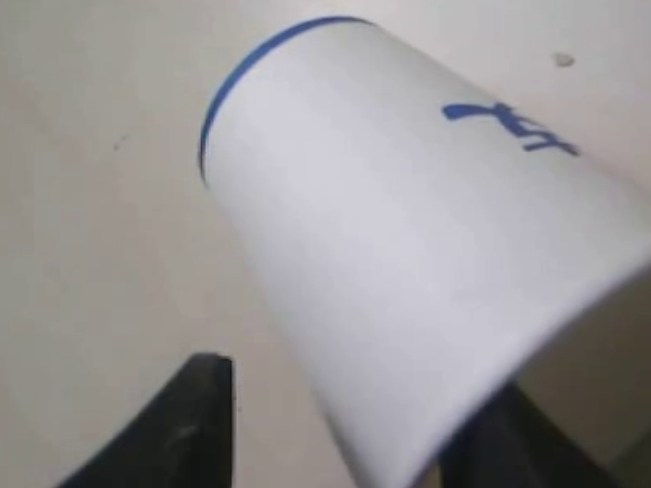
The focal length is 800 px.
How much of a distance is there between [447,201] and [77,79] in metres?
0.196

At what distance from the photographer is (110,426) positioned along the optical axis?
9.37 inches

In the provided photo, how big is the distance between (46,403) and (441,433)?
0.613ft

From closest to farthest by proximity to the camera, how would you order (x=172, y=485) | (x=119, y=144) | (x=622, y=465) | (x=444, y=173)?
(x=172, y=485), (x=444, y=173), (x=622, y=465), (x=119, y=144)

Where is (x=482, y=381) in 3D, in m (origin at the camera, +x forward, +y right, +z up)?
(0.095, 0.018, -0.016)

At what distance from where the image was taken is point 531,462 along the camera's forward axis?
87 mm

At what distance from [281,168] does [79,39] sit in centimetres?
17.7

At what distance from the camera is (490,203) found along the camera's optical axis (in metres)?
0.105

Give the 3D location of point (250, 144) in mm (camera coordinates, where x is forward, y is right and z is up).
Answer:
(129, -12, 16)

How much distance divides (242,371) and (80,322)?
0.209 ft

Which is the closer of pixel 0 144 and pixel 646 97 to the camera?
pixel 646 97

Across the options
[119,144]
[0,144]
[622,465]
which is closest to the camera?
[622,465]

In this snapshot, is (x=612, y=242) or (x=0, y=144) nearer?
(x=612, y=242)

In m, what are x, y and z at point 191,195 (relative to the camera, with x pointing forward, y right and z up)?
(0.235, -0.039, 0.014)

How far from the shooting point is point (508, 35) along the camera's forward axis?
18.9cm

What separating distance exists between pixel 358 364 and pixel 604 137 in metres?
0.095

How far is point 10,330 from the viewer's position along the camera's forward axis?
26.7 cm

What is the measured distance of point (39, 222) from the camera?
0.268 meters

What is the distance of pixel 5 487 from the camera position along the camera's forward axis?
10.10 inches

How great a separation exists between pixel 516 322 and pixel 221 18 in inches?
6.75

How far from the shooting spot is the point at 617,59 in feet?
0.574

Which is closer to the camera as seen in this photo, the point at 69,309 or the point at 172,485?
the point at 172,485

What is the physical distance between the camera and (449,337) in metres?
0.099
